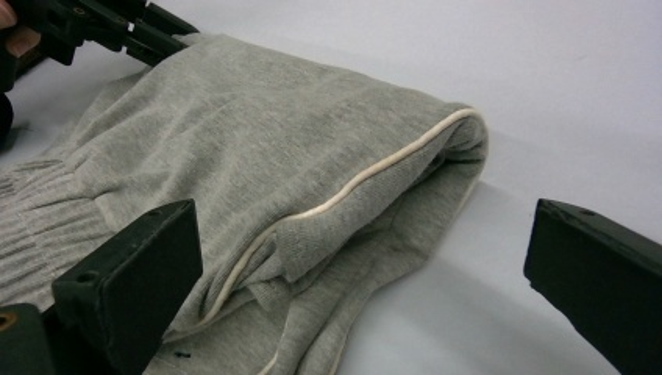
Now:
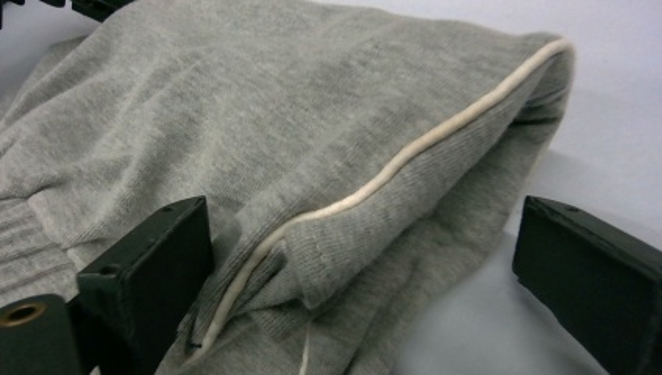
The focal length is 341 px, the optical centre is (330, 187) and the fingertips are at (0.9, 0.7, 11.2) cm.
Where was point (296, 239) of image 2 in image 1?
[283, 232]
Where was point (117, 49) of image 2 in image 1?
[162, 89]
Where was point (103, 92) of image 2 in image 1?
[150, 123]
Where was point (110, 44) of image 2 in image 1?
[156, 86]
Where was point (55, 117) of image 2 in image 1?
[116, 141]
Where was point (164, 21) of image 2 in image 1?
[199, 71]
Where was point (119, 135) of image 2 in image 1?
[161, 156]
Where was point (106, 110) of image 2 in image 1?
[151, 136]
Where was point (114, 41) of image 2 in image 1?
[159, 83]
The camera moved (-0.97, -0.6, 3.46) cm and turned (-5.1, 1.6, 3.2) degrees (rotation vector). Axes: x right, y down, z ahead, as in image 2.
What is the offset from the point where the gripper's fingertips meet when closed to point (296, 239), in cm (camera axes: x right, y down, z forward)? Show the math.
In image 1: (283, 232)
Lens distortion: small
Corrected for the turn = (283, 232) rotated by (5.1, -1.6, -3.2) degrees = (275, 204)
Parallax in y = 204 − 239 = -35 px
Pixels from centre = 204 − 187 = 17 px
Depth = (focal length × move down − pixels from centre × move ahead) ÷ parallax = (341 × (-0.6) − 17 × 3.46) ÷ (-35) = (-204.6 − 58.82) ÷ (-35) = -263.42 ÷ (-35) = 7.5 cm
Right of the camera = (x − centre x) × depth ÷ focal length = (296 − 330) × 7.5 ÷ 341 = -0.7 cm
Down from the camera = (y − centre y) × depth ÷ focal length = (239 − 187) × 7.5 ÷ 341 = 1.1 cm
From the fingertips = (right, down, depth) − fingertips = (-0.7, 1.1, 7.5) − (0.9, 0.7, 11.2) = (-1.6, 0.4, -3.7) cm
Is that point where the fingertips would close? maybe
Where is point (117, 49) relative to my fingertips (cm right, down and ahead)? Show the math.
In image 1: (162, 89)
Lens distortion: small
Corrected for the turn = (162, 89) rotated by (5.1, -1.6, -3.2) degrees = (138, 64)
Parallax in x = 138 − 117 = 21 px
Pixels from centre = 138 − 330 = -192 px
Depth = (focal length × move right − pixels from centre × move ahead) ÷ parallax = (341 × (-0.97) − (-192) × 3.46) ÷ 21 = (-330.77 − (-664.32)) ÷ 21 = 333.55 ÷ 21 = 15.9 cm
Right of the camera = (x − centre x) × depth ÷ focal length = (117 − 330) × 15.9 ÷ 341 = -9.9 cm
Down from the camera = (y − centre y) × depth ÷ focal length = (49 − 187) × 15.9 ÷ 341 = -6.4 cm
From the fingertips = (right, down, depth) − fingertips = (-9.9, -6.4, 15.9) − (0.9, 0.7, 11.2) = (-10.8, -7.1, 4.7) cm
Is that point where the fingertips would close? no
